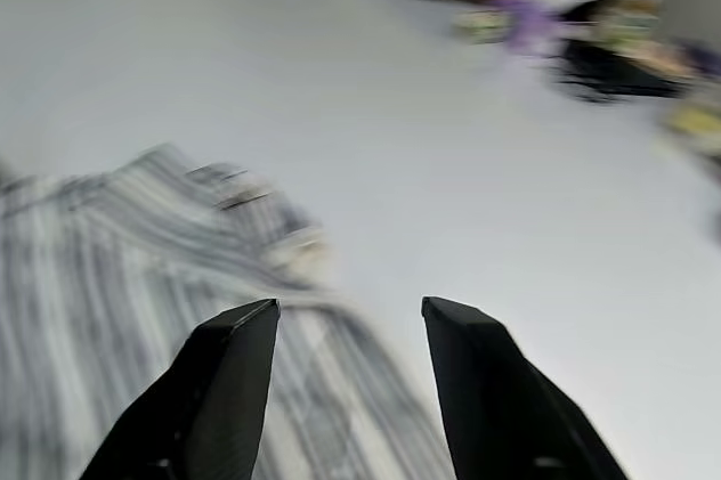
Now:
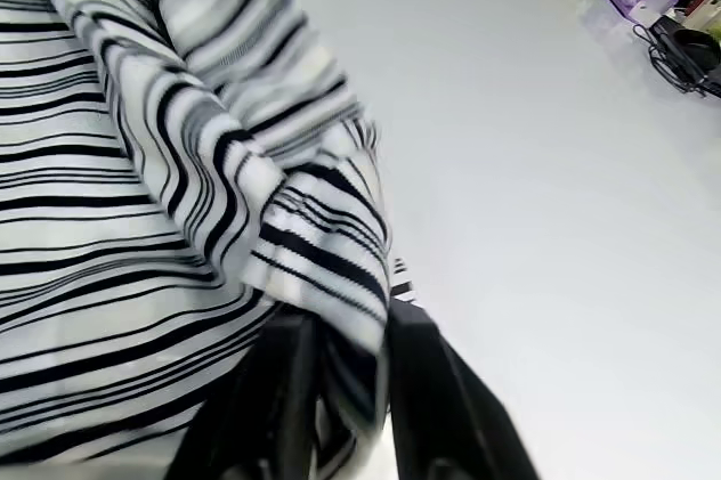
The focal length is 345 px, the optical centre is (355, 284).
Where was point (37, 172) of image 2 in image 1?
out of view
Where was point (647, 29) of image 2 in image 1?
[558, 54]
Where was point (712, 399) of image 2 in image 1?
[668, 415]
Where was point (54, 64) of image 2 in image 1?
out of view
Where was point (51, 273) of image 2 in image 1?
out of view
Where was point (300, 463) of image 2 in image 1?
on the gripper
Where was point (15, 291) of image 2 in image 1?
out of view
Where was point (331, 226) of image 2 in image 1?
moved
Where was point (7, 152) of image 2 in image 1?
out of view
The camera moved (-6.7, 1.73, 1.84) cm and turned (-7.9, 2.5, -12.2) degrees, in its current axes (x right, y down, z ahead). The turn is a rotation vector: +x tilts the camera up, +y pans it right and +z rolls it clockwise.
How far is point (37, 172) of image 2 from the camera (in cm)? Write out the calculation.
Same point in image 1: out of view, so can't triangulate
Estimated depth ≈ 12.9 cm
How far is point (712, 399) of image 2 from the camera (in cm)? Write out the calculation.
Same point in image 1: (668, 415)
Lens distortion: small
Corrected for the turn = (668, 415) rotated by (7.9, -2.5, 12.2) degrees = (600, 415)
Parallax in x = 600 − 712 = -112 px
Pixels from centre = 600 − 355 = 245 px
Depth = (focal length × move right − pixels from centre × move ahead) ÷ parallax = (345 × (-6.7) − 245 × 1.84) ÷ (-112) = (-2311.5 − 450.8) ÷ (-112) = -2762.3 ÷ (-112) = 24.7 cm
